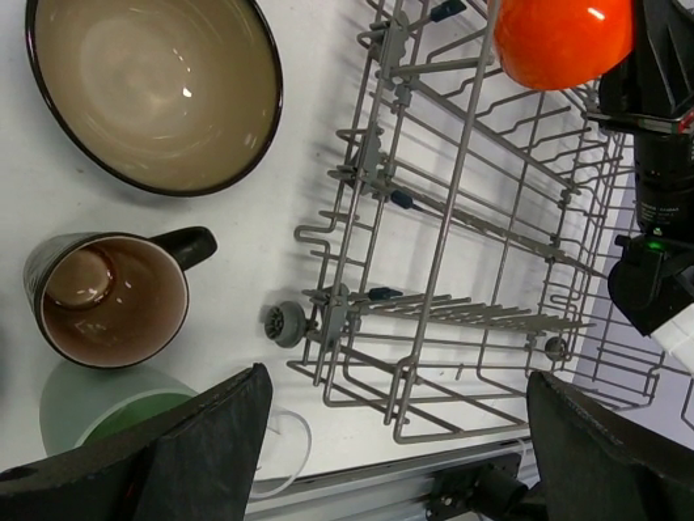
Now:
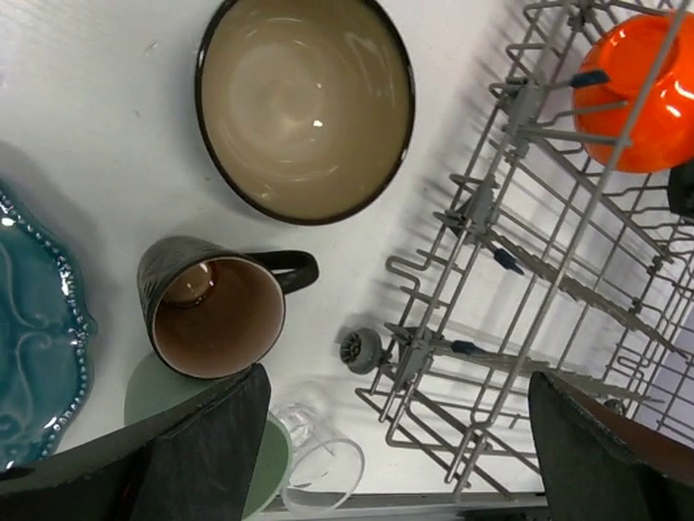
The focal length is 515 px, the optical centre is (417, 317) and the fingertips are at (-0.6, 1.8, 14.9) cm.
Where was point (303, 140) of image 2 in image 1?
[175, 114]
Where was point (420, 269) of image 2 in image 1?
[328, 231]
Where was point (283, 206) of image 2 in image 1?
[168, 180]
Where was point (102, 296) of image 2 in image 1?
out of view
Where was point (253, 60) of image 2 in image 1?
[97, 39]
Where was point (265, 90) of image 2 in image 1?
[121, 70]
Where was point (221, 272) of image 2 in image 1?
[118, 264]
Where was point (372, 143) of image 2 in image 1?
[244, 101]
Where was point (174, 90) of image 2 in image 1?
[17, 79]
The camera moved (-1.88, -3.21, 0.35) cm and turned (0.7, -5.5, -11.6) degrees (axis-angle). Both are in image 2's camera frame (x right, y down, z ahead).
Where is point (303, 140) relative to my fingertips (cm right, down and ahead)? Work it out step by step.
Same point in image 1: (175, 114)
Lens distortion: small
With the camera's turn undone = (175, 114) rotated by (-0.7, 5.5, 11.6) degrees = (276, 90)
Parallax in y = 90 − 140 = -50 px
Pixels from centre = 90 − 317 = -227 px
Depth = (focal length × move down − pixels from centre × move ahead) ÷ parallax = (515 × (-3.21) − (-227) × 0.35) ÷ (-50) = (-1653.15 − (-79.45)) ÷ (-50) = -1573.7 ÷ (-50) = 31.5 cm
Right of the camera = (x − centre x) × depth ÷ focal length = (303 − 417) × 31.5 ÷ 515 = -7.0 cm
Down from the camera = (y − centre y) × depth ÷ focal length = (140 − 317) × 31.5 ÷ 515 = -10.8 cm
Offset = (right, down, depth) − fingertips = (-7.0, -10.8, 31.5) − (-0.6, 1.8, 14.9) = (-6.4, -12.6, 16.6) cm
If I closed now, would that point be between the fingertips? no
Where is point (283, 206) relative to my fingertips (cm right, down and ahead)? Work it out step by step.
Same point in image 1: (168, 180)
Lens distortion: small
With the camera's turn undone = (168, 180) rotated by (-0.7, 5.5, 11.6) degrees = (257, 151)
Parallax in y = 151 − 206 = -55 px
Pixels from centre = 151 − 317 = -166 px
Depth = (focal length × move down − pixels from centre × move ahead) ÷ parallax = (515 × (-3.21) − (-166) × 0.35) ÷ (-55) = (-1653.15 − (-58.1)) ÷ (-55) = -1595.05 ÷ (-55) = 29.0 cm
Right of the camera = (x − centre x) × depth ÷ focal length = (283 − 417) × 29.0 ÷ 515 = -7.5 cm
Down from the camera = (y − centre y) × depth ÷ focal length = (206 − 317) × 29.0 ÷ 515 = -6.3 cm
Offset = (right, down, depth) − fingertips = (-7.5, -6.3, 29.0) − (-0.6, 1.8, 14.9) = (-6.9, -8.1, 14.1) cm
If I closed now, would that point be between the fingertips? no
